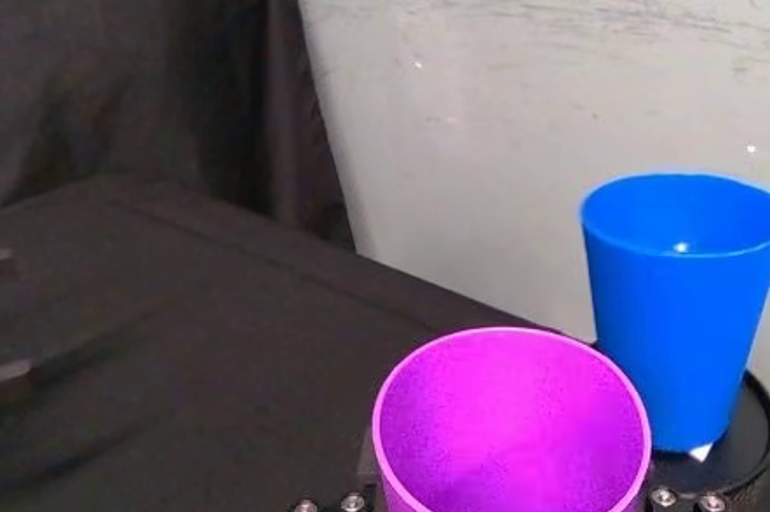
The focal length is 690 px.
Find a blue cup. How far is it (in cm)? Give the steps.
Pixel: (664, 321)
Edges: (591, 282), (755, 332)
Span in pixels = √((755 - 591)² + (332 - 282)²) = 171 px
True span ≈ 5.1 cm
Distance from the camera = focal length × true span / span in pixels = 690 × 5.1 / 171 = 20.6 cm
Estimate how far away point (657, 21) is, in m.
0.608
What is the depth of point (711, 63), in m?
0.589
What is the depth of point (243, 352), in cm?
46.5
